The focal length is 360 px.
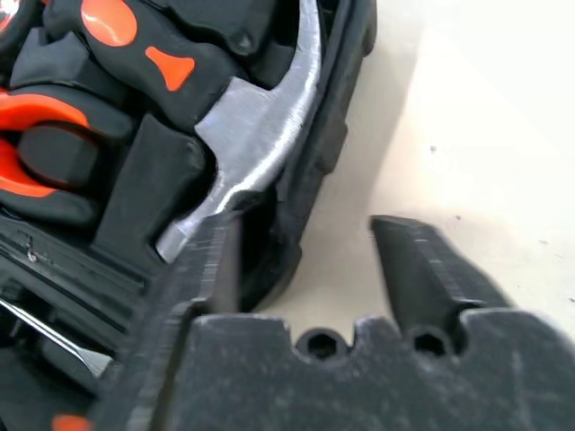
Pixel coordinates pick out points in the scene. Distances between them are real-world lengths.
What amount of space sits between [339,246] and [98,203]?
3.53 inches

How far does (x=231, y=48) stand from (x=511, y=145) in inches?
3.91

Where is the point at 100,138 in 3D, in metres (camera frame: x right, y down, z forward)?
(-0.070, -0.028, 0.136)

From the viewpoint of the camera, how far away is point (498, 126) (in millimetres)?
115

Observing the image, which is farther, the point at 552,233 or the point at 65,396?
the point at 65,396

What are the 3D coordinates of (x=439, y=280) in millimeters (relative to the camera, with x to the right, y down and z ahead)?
(29, 13, 66)

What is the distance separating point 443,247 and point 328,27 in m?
0.08

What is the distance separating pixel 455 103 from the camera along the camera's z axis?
121 millimetres

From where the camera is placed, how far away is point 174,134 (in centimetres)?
12.5

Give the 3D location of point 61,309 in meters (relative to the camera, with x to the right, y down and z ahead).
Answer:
(-0.082, 0.036, 0.130)

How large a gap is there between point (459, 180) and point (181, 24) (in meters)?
0.11

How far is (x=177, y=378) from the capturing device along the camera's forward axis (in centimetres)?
5.0

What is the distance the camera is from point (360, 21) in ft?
0.34

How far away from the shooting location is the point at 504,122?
11.5cm

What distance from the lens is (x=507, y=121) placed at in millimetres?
114

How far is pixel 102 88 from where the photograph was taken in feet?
0.46

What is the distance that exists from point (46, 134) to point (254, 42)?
9.0 cm

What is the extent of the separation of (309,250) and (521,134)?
78mm

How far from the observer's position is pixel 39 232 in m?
0.13

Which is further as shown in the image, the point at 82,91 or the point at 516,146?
the point at 82,91
